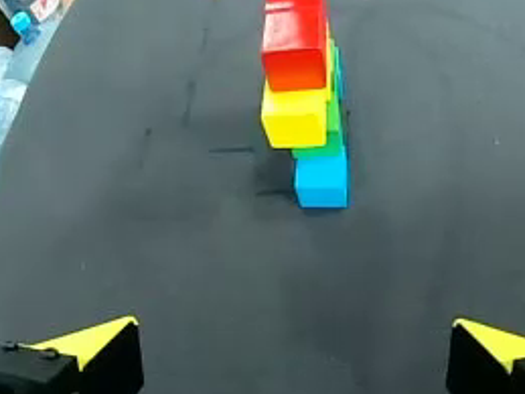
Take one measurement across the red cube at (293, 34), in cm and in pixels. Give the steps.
Actual size ≈ 3.1 cm
Endpoints: (264, 34), (327, 34)
Apparent size = 327 - 264 = 63 px
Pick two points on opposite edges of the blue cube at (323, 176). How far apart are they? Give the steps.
Actual size ≈ 3.2 cm
Endpoints: (294, 176), (347, 176)
Apparent size = 347 - 294 = 53 px
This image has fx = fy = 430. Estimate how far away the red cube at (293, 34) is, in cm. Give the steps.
Depth = focal length * actual size / apparent size = 430 * 3.1 / 63 = 21.2 cm
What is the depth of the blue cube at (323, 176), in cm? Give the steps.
Depth = focal length * actual size / apparent size = 430 * 3.2 / 53 = 26.0 cm
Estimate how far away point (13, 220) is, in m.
0.323
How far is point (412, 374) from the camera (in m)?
0.221
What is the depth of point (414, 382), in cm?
21.8
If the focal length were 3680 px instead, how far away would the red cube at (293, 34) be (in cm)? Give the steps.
Depth = focal length * actual size / apparent size = 3680 * 3.1 / 63 = 181.1 cm
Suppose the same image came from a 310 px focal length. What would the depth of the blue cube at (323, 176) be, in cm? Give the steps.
Depth = focal length * actual size / apparent size = 310 * 3.2 / 53 = 18.7 cm
